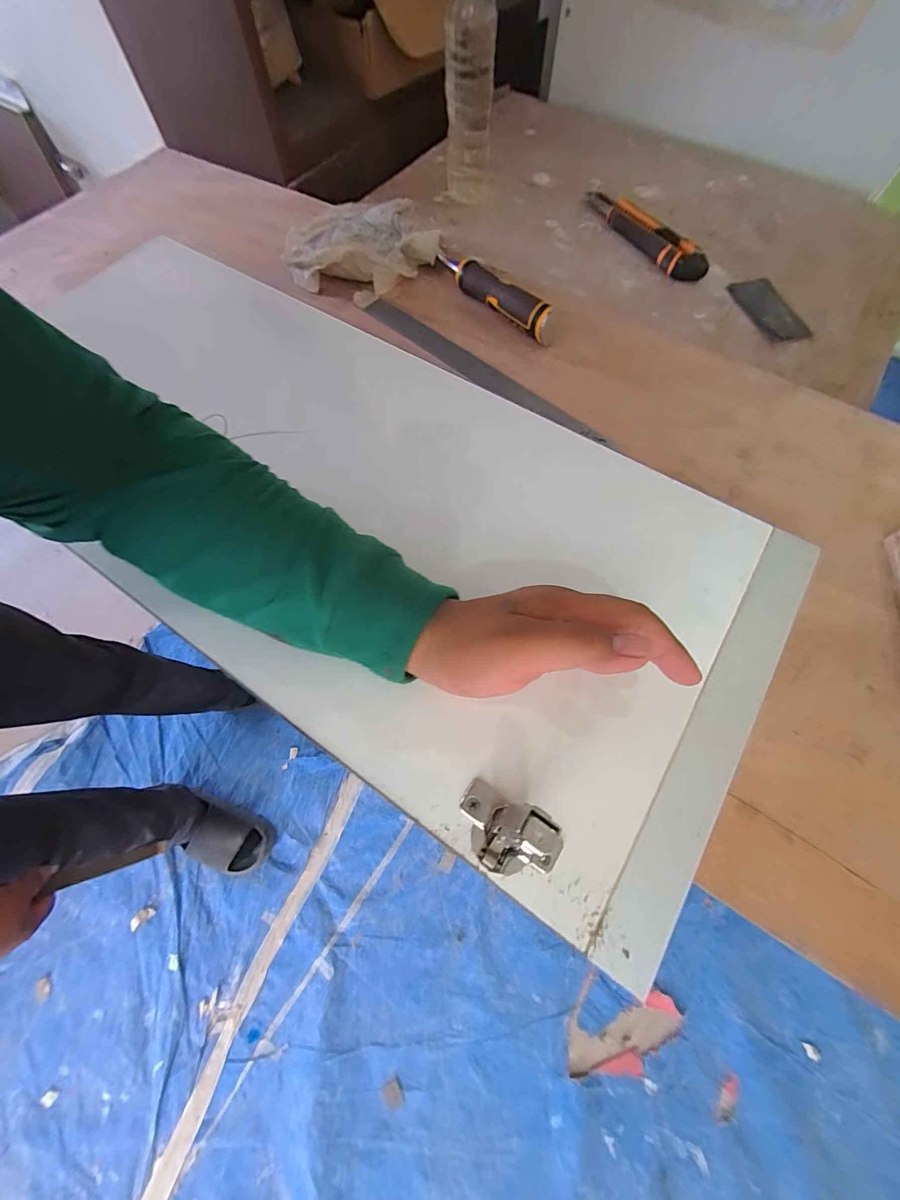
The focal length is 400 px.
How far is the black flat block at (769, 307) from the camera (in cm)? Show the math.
Edges: (726, 288), (812, 336)
Actual span ≈ 11.2 cm
Apparent span = √((812 - 726)² + (336 - 288)²) = 98 px
Distance from the camera = focal length · actual span / apparent span = 400 · 11.2 / 98 = 45.7 cm
